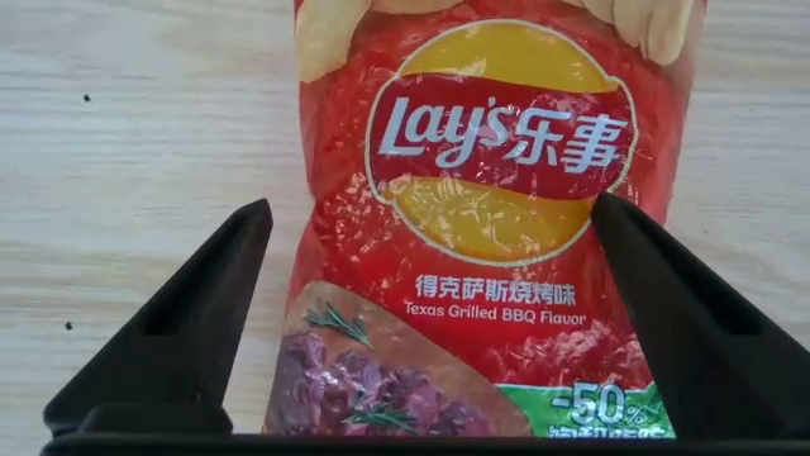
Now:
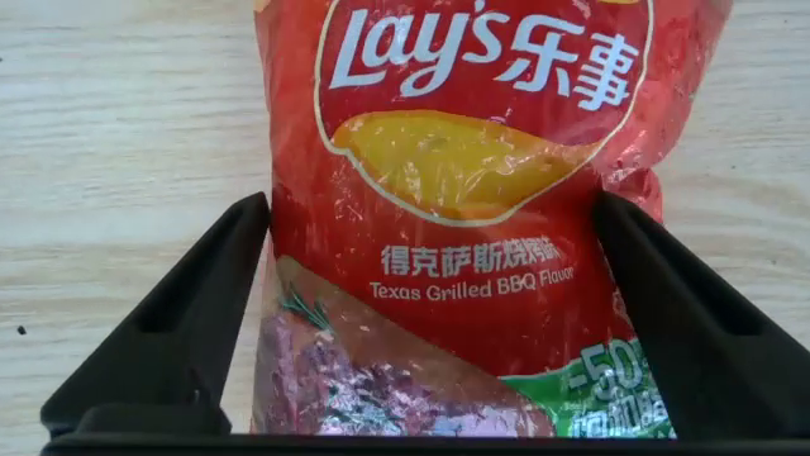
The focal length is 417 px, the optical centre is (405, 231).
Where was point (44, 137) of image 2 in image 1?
[113, 163]
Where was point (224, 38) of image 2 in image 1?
[270, 93]
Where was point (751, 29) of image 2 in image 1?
[720, 115]
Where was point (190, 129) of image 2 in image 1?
[233, 166]
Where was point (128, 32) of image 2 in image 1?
[193, 83]
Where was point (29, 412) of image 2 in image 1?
hidden
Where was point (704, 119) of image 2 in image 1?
[679, 189]
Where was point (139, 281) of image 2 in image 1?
hidden
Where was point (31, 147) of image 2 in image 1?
[101, 171]
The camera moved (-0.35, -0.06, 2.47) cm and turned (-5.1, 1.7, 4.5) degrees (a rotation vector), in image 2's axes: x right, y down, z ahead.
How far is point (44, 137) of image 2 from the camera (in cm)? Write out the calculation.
Same point in image 1: (113, 163)
Lens distortion: small
Corrected for the turn = (113, 163) rotated by (5.1, -1.7, -4.5) degrees = (83, 147)
Shift in x = 83 - 44 = 39 px
Pixels from centre = 83 - 405 = -322 px
Depth = (focal length × move right - pixels from centre × move ahead) / shift = (417 × (-0.35) - (-322) × 2.47) / 39 = (-145.95 - (-795.34)) / 39 = 649.39 / 39 = 16.7 cm
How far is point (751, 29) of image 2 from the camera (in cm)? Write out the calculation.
Same point in image 1: (720, 115)
Lens distortion: small
Corrected for the turn = (720, 115) rotated by (5.1, -1.7, -4.5) degrees = (699, 52)
Shift in x = 699 - 751 = -52 px
Pixels from centre = 699 - 405 = 294 px
Depth = (focal length × move right - pixels from centre × move ahead) / shift = (417 × (-0.35) - 294 × 2.47) / (-52) = (-145.95 - 726.18) / (-52) = -872.13 / (-52) = 16.8 cm
